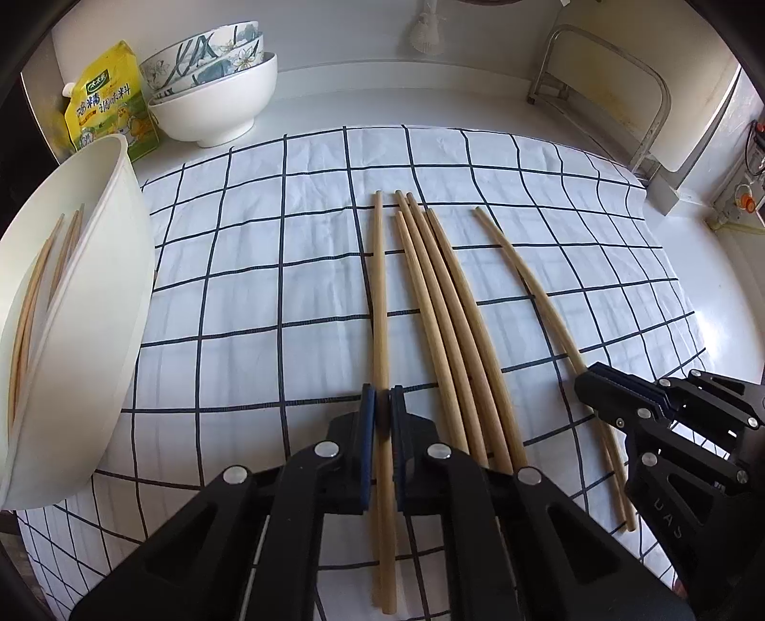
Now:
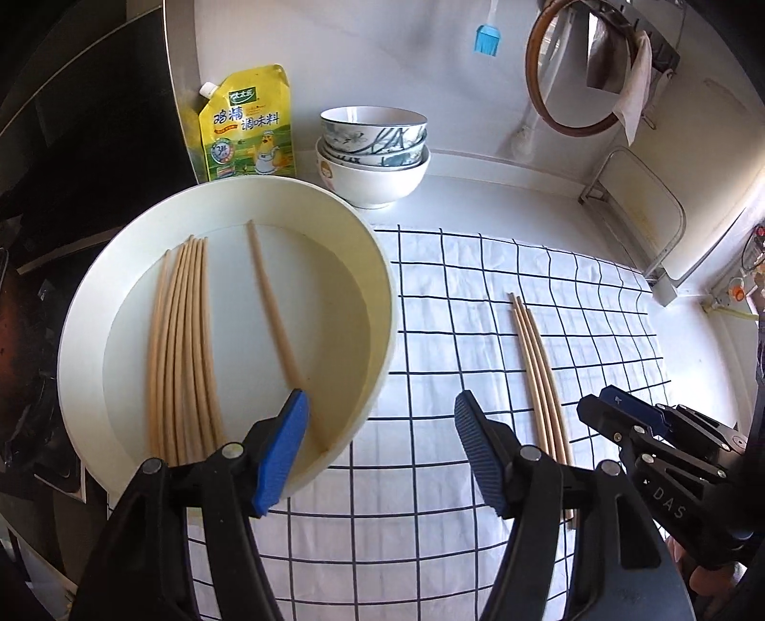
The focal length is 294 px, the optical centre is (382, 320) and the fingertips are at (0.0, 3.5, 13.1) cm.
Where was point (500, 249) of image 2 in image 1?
[377, 138]
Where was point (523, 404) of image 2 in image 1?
[412, 375]
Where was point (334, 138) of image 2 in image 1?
[147, 79]
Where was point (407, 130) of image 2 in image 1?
[212, 35]
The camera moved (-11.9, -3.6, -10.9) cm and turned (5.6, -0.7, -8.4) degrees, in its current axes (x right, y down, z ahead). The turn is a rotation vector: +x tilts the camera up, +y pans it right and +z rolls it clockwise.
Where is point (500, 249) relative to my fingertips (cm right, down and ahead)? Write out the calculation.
Match in image 1: (377, 138)
Lens distortion: too large to triangulate
Estimated depth: about 31.4 cm
Right of the camera: about 13.7 cm
Down from the camera: about -8.2 cm
From the fingertips = (right, down, depth) - fingertips = (13.7, -8.2, 31.4) - (0.0, 3.5, 13.1) = (13.7, -11.7, 18.3) cm
If I closed now, would that point be between the fingertips? no
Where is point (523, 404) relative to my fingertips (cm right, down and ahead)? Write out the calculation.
Match in image 1: (412, 375)
Lens distortion: too large to triangulate
Estimated depth: about 24.1 cm
Right of the camera: about 13.1 cm
Down from the camera: about 7.8 cm
From the fingertips = (right, down, depth) - fingertips = (13.1, 7.8, 24.1) - (0.0, 3.5, 13.1) = (13.1, 4.3, 11.0) cm
If I closed now, would that point be between the fingertips? no
